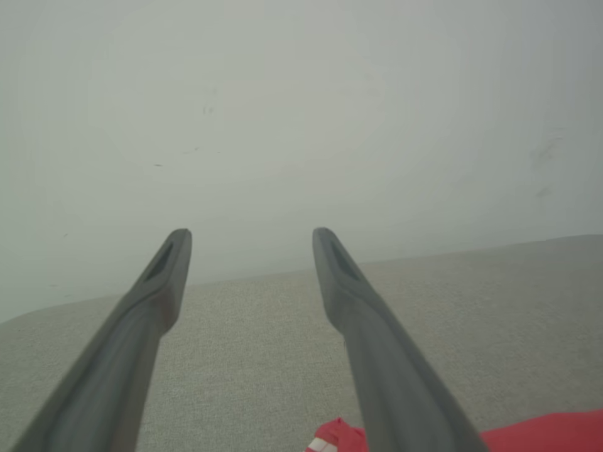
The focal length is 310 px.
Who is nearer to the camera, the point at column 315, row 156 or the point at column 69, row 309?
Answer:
the point at column 69, row 309
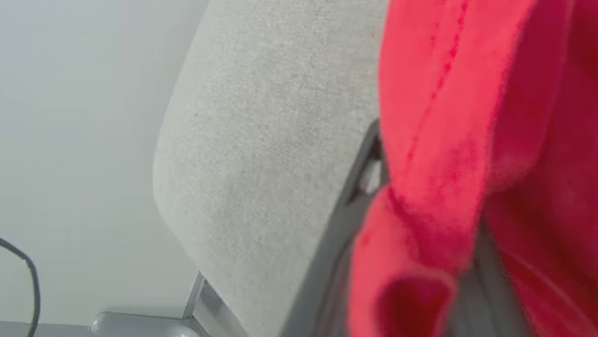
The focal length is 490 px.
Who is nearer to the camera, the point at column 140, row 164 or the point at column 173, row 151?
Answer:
the point at column 173, row 151
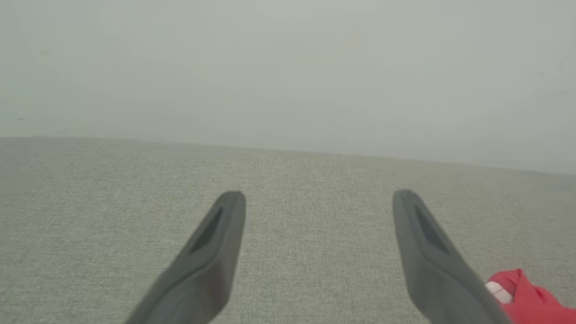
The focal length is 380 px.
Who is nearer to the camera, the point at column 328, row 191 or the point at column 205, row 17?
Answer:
the point at column 328, row 191
